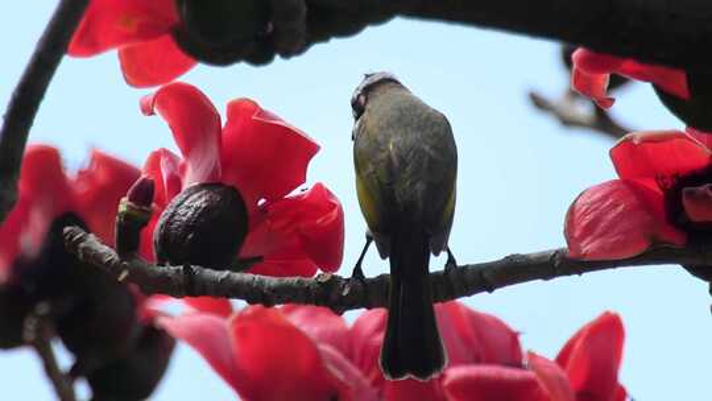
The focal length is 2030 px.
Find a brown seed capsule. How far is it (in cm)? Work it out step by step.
Location: (202, 227)
Edges: (156, 255), (244, 202)
Size in the image = √((244 - 156)² + (255 - 202)²) = 103 px
Real size ≈ 5.1 cm
Depth = focal length · real size / size in the image = 2030 · 5.1 / 103 = 100.5 cm
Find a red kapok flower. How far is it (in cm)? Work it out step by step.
Location: (252, 176)
Edges: (149, 96), (339, 260)
Size in the image = √((339 - 149)² + (260 - 96)²) = 251 px
Real size ≈ 12.8 cm
Depth = focal length · real size / size in the image = 2030 · 12.8 / 251 = 103.5 cm
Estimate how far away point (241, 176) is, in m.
1.044
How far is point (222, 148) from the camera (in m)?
1.055
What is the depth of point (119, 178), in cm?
98.9
